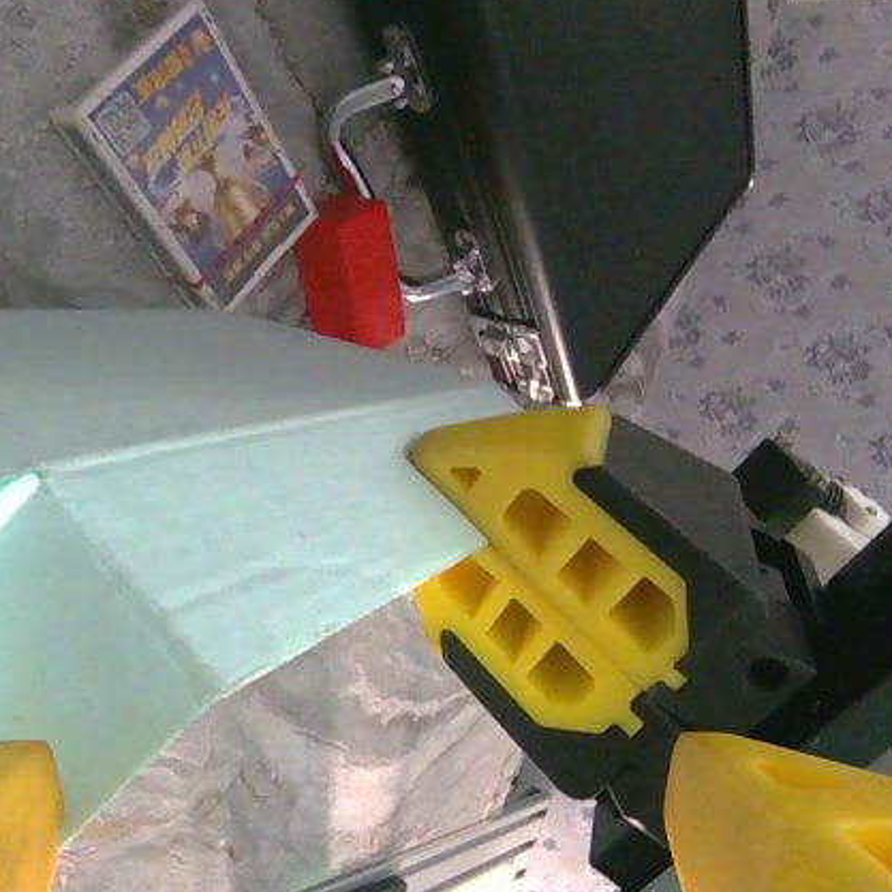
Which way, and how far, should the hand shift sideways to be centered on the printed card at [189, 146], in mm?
Left 57 mm
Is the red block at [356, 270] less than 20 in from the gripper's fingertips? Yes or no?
Yes
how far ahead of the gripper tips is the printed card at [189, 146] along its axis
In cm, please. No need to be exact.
23 cm
